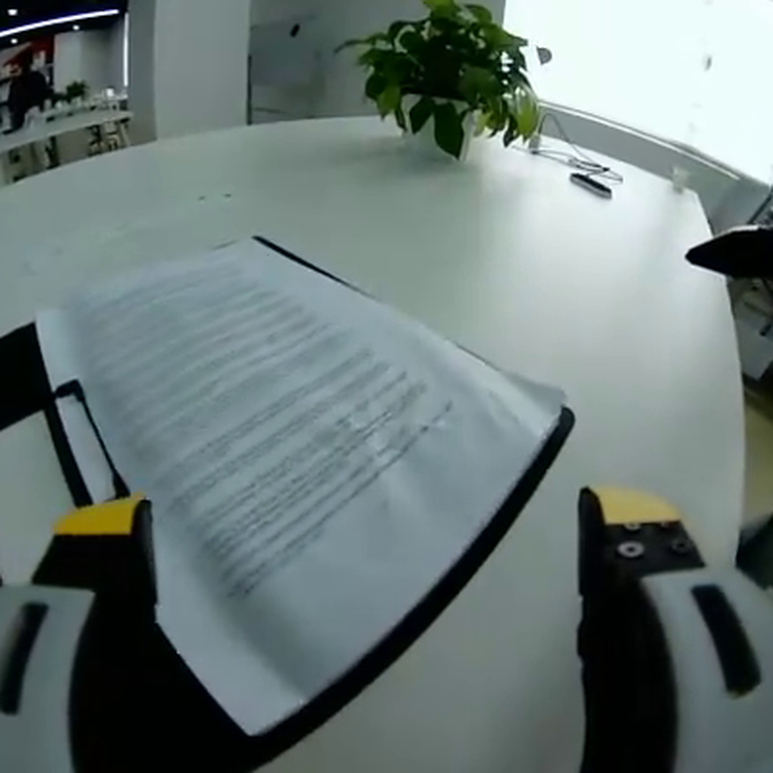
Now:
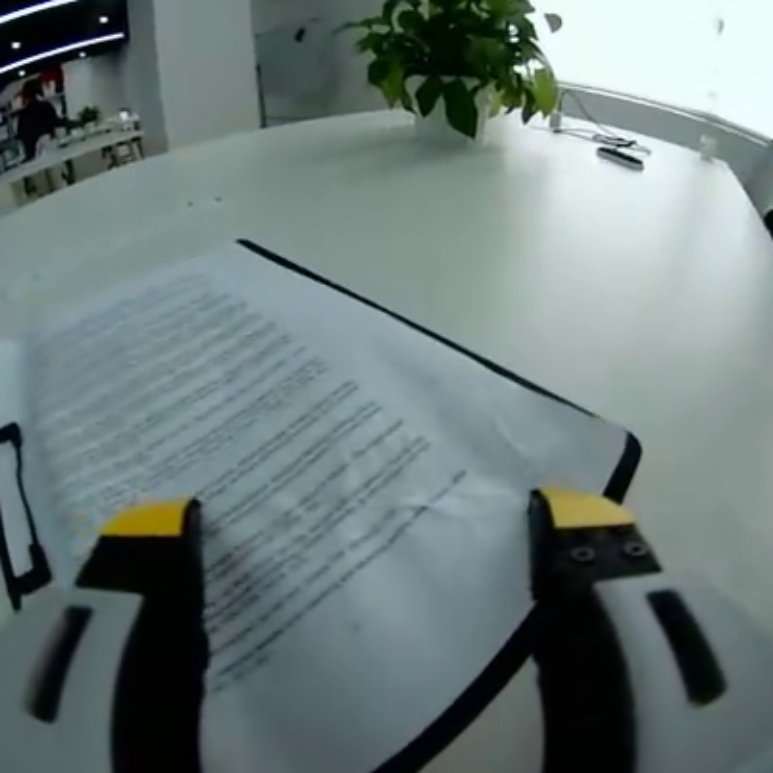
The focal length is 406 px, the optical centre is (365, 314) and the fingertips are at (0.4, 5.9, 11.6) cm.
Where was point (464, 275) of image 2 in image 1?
[447, 282]
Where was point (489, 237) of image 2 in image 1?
[468, 251]
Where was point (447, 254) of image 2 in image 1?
[433, 264]
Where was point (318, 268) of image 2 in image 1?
[329, 267]
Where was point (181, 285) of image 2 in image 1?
[217, 270]
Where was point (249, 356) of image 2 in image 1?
[286, 331]
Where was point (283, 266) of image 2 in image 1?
[299, 263]
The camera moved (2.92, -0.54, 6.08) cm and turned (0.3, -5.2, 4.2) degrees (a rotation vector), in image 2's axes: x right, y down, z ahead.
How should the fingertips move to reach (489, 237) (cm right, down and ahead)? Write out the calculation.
Match in image 1: (468, 251)
Lens distortion: too large to triangulate
Estimated depth ~ 31.6 cm
Right of the camera ~ 10.1 cm
Down from the camera ~ -6.3 cm
Offset = (right, down, depth) - fingertips = (10.1, -6.3, 31.6) - (0.4, 5.9, 11.6) = (9.7, -12.2, 20.0) cm
Between the fingers? no
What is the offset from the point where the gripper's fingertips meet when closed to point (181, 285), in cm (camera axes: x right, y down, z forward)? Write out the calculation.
Match in image 1: (217, 270)
Lens distortion: small
Without the rotation = (217, 270) rotated by (-0.3, 5.2, -4.2) degrees = (255, 283)
Shift in x = 255 - 181 = 74 px
Pixels from centre = 255 - 365 = -110 px
Depth = (focal length * move right - pixels from centre * move ahead) / shift = (406 * 2.92 - (-110) * 6.08) / 74 = (1185.52 - (-668.8)) / 74 = 1854.32 / 74 = 25.1 cm
Right of the camera ~ -12.3 cm
Down from the camera ~ -1.9 cm
Offset = (right, down, depth) - fingertips = (-12.3, -1.9, 25.1) - (0.4, 5.9, 11.6) = (-12.7, -7.8, 13.5) cm
Between the fingers? no
